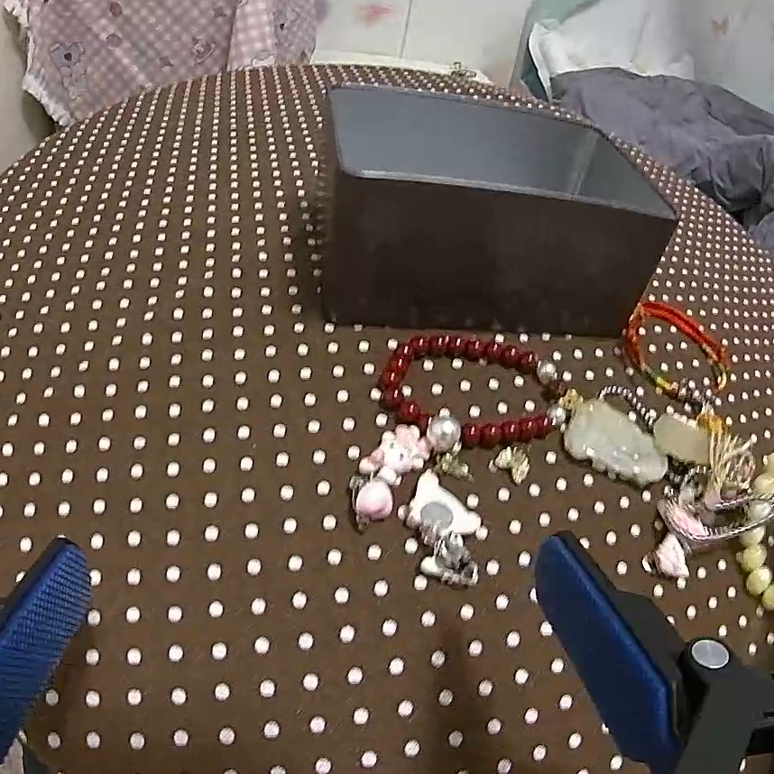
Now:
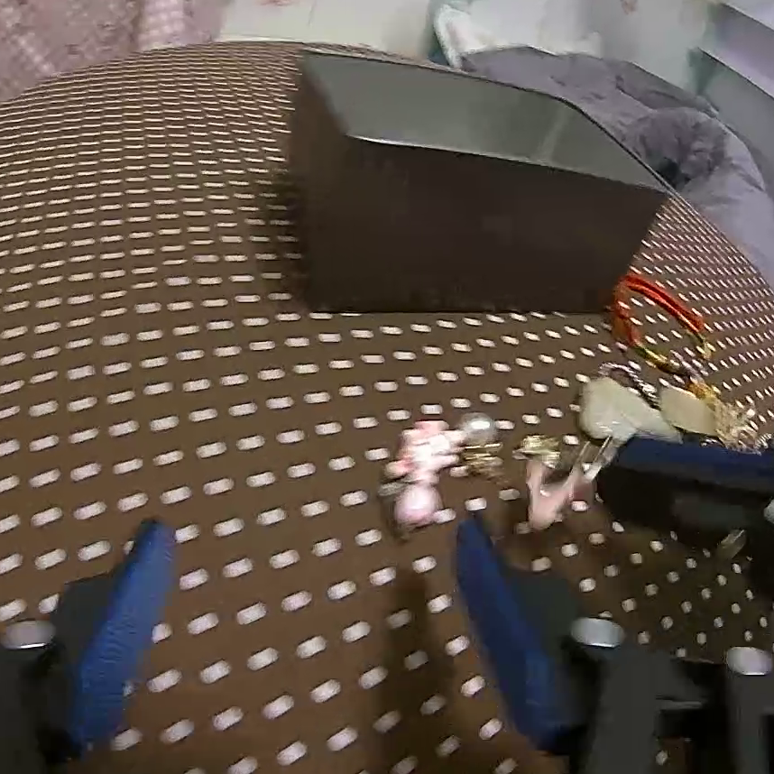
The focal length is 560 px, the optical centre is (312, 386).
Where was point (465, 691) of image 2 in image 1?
[391, 672]
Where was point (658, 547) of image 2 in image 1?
[624, 567]
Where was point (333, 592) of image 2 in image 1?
[289, 565]
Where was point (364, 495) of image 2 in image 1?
[334, 487]
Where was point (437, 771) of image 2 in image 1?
[348, 738]
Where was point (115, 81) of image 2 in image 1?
[186, 102]
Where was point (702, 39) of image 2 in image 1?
out of view
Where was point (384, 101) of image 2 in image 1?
[414, 129]
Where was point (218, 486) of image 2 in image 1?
[210, 466]
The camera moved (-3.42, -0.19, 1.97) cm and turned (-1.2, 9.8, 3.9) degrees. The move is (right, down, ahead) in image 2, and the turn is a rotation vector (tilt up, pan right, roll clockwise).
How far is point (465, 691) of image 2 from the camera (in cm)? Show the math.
In image 1: (391, 672)
Lens distortion: too large to triangulate
Depth: about 11.7 cm
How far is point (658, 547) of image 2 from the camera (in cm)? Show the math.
In image 1: (624, 567)
Lens distortion: too large to triangulate
Depth: about 15.2 cm
